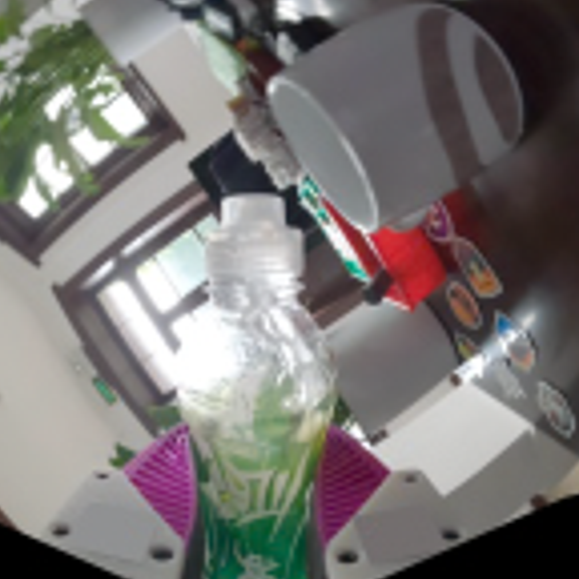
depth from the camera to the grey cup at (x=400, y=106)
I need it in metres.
roughly 0.109m
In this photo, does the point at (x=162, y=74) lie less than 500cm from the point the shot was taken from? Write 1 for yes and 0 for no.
1
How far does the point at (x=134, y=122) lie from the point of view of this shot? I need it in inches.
roughly 112.1in
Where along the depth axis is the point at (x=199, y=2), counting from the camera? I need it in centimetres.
roughly 28.5cm
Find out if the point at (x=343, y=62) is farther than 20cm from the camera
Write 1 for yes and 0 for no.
0
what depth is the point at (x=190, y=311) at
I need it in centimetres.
roughly 365.0cm
